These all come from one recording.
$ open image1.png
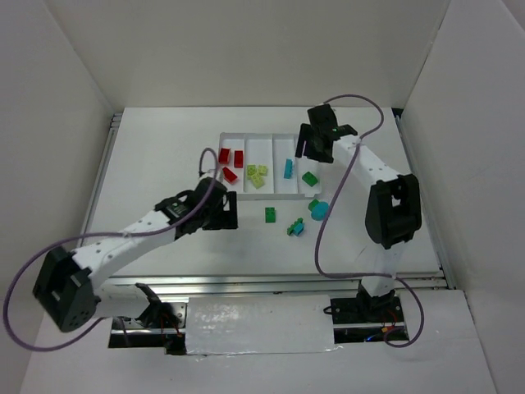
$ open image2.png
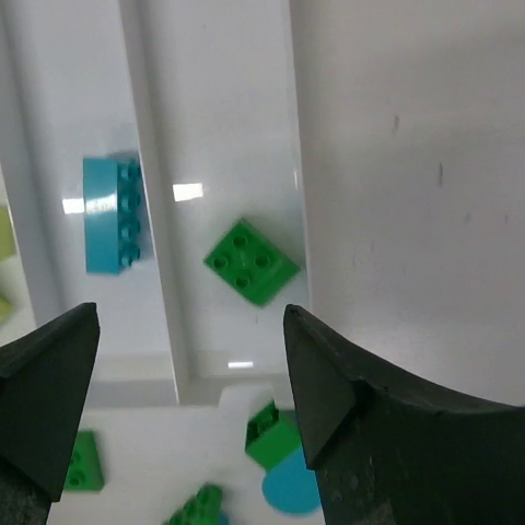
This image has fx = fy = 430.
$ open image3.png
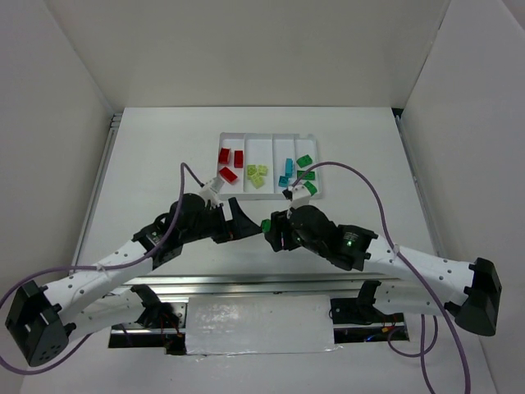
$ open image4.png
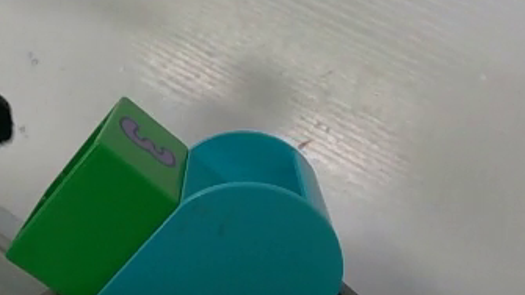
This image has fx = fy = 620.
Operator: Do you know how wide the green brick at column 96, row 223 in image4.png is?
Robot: Roughly 0.8 inches.
